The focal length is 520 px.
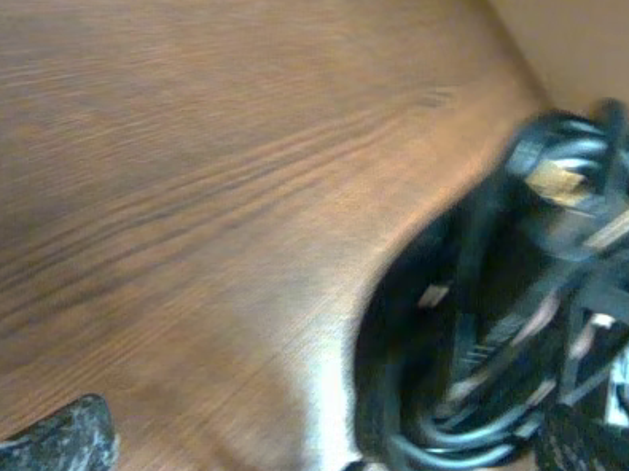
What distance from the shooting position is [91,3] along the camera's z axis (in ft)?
0.927

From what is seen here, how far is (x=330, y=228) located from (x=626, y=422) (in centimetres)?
34.0

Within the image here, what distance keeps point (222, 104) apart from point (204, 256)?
0.105 metres

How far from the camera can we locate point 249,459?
0.781 ft

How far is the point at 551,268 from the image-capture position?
0.086m

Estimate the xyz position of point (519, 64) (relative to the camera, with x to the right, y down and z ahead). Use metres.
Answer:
(0.325, -0.270, 0.804)

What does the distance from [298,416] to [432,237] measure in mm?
189

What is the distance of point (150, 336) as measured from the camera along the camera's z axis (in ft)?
0.755

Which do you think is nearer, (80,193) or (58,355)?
(58,355)

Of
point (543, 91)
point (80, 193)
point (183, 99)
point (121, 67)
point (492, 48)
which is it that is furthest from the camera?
point (543, 91)

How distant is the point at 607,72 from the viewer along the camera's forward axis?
79.0cm

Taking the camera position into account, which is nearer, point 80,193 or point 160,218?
point 80,193

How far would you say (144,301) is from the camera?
23.5 centimetres

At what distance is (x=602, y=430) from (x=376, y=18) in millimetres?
502

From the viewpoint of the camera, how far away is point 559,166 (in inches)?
3.83

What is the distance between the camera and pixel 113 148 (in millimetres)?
257

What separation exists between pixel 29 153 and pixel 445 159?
0.365 m

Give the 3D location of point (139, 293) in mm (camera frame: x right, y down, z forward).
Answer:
(-78, 26, 235)

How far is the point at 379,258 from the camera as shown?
1.190 ft

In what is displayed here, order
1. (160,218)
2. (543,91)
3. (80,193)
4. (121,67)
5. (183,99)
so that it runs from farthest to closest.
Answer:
(543,91)
(183,99)
(121,67)
(160,218)
(80,193)

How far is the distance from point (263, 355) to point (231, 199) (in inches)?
3.49

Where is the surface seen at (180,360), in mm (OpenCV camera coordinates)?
(-60, 57, 235)

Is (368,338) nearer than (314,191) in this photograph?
Yes
